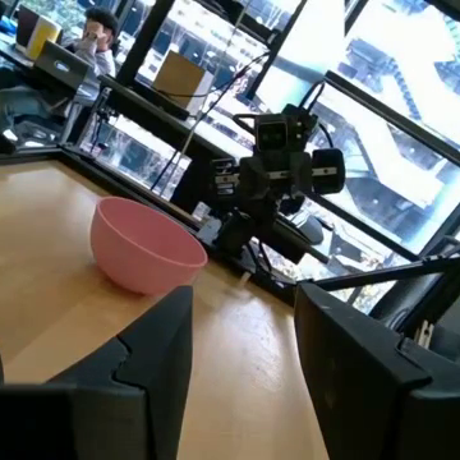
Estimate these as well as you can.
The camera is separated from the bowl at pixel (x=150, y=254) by 44.4 cm.
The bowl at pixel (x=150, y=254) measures 13.0 cm across.
